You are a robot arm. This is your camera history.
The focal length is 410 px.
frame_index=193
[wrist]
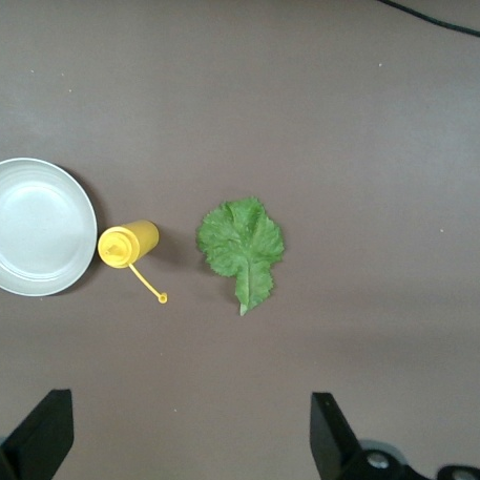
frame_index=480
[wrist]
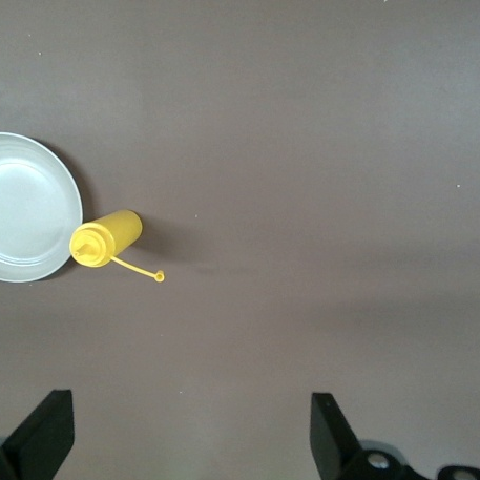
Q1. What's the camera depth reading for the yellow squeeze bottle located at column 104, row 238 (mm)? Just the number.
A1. 406

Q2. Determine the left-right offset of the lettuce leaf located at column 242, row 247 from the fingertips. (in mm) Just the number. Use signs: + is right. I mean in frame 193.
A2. 43

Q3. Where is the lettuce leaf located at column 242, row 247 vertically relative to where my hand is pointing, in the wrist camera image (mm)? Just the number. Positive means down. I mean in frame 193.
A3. -20

